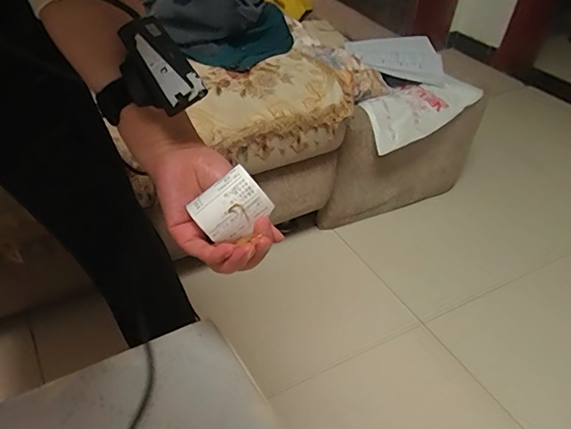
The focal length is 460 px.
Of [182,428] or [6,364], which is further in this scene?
[6,364]

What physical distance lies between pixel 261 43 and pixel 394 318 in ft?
2.328

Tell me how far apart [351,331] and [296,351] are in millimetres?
158

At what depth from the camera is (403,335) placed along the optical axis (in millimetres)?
1086

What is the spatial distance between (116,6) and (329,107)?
0.661 m

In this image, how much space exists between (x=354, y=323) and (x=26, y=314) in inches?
30.69

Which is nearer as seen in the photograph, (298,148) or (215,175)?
(215,175)

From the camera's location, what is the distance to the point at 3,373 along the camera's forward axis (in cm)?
88.0

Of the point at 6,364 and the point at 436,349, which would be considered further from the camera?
the point at 436,349

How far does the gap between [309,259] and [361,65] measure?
52.5 centimetres

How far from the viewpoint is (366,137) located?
1.135 m

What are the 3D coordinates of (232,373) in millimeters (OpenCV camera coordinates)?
(-54, 161, 452)

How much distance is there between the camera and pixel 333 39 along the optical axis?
1.523 meters

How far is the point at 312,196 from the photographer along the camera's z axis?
112.7 cm

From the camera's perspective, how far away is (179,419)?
0.411m

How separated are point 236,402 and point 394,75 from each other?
1.099m

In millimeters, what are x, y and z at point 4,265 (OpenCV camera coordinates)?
(-484, 87, 763)

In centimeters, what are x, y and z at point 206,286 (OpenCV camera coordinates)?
(-23.6, 21.5, 134.9)

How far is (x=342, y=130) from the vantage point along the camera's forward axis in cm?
98.9

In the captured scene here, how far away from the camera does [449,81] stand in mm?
1311

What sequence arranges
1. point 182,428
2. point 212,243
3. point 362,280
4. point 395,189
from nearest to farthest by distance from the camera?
point 212,243, point 182,428, point 362,280, point 395,189

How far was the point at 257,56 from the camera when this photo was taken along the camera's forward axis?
3.266 ft

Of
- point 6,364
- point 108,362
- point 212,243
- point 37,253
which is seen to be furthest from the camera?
point 6,364
